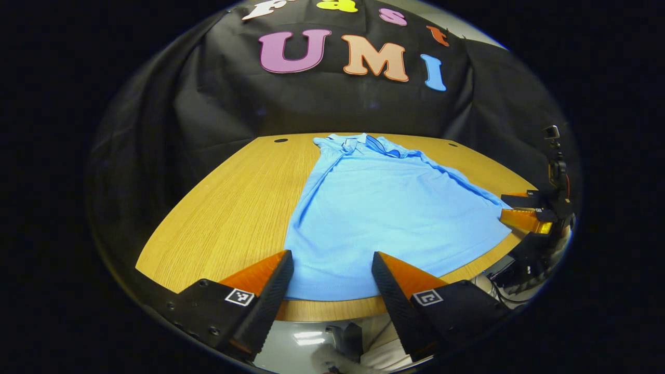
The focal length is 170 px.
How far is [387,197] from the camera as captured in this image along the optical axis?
25.7 cm

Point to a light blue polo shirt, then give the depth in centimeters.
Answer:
[384, 218], 21.2 centimeters

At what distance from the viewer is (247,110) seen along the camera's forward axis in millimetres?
595

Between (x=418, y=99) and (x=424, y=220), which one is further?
(x=418, y=99)

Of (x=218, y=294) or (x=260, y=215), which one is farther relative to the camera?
(x=260, y=215)

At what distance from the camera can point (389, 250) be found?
0.16 metres

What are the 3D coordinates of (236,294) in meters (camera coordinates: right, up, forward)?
(-0.053, -0.064, 0.063)

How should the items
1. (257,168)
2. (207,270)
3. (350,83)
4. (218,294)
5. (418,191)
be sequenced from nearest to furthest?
1. (218,294)
2. (207,270)
3. (418,191)
4. (257,168)
5. (350,83)

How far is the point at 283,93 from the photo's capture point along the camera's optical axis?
58.4cm

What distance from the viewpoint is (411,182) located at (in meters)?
0.30

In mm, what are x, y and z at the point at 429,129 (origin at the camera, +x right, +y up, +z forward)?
(531, 382, 743)

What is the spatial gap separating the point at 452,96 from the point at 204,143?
4.365 feet

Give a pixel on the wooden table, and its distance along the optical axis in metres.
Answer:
[234, 208], 0.230 metres

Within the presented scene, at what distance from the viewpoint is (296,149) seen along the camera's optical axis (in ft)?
1.62

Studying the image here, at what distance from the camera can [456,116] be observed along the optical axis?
0.68 m

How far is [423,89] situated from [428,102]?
87mm

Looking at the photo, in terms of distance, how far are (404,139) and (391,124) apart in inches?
5.46

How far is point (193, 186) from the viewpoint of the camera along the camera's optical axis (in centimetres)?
63.2

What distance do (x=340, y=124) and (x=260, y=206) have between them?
0.62 metres
